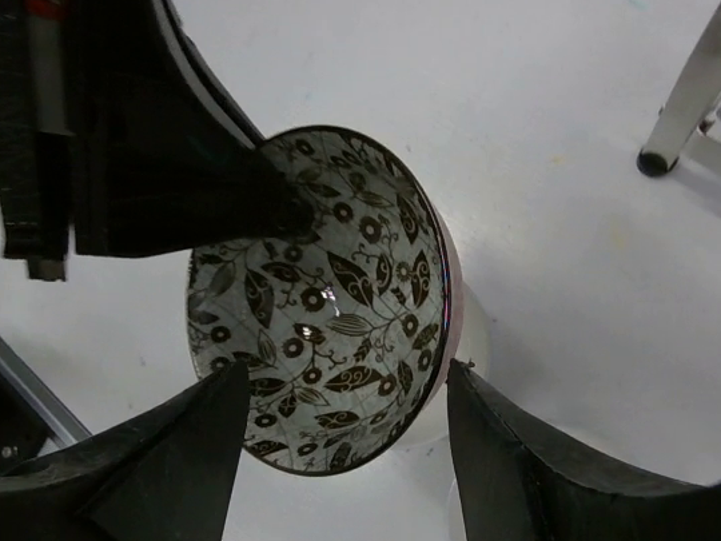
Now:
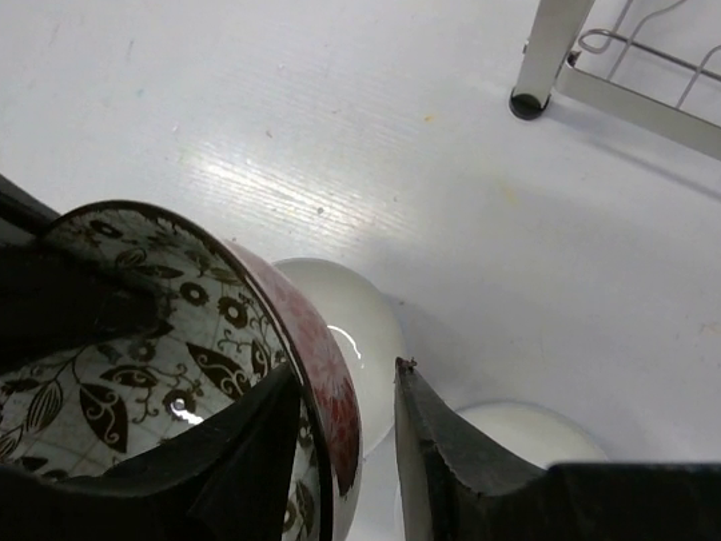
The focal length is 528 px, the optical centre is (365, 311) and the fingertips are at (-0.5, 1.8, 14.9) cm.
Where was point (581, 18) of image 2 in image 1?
[717, 90]
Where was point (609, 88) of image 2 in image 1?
out of view
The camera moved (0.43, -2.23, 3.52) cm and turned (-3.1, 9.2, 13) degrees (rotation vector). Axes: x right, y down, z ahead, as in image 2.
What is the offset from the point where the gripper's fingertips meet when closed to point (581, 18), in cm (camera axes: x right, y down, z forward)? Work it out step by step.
Same point in image 1: (717, 90)
Lens distortion: too large to triangulate
Depth by eye ≈ 22.7 cm
Right of the camera ≈ 9.4 cm
Down from the camera ≈ -12.8 cm
Offset = (right, down, depth) - fingertips = (9.4, -12.8, 22.7) - (-0.5, 1.8, 14.9) = (9.9, -14.6, 7.8) cm
Between the fingers? no
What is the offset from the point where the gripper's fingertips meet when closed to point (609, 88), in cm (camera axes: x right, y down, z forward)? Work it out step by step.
Same point in image 1: out of view, so can't triangulate
Depth by eye ≈ 25.9 cm
Right of the camera ≈ 12.2 cm
Down from the camera ≈ -11.0 cm
Offset = (right, down, depth) - fingertips = (12.2, -11.0, 25.9) - (-0.5, 1.8, 14.9) = (12.7, -12.8, 11.0) cm
Between the fingers? no
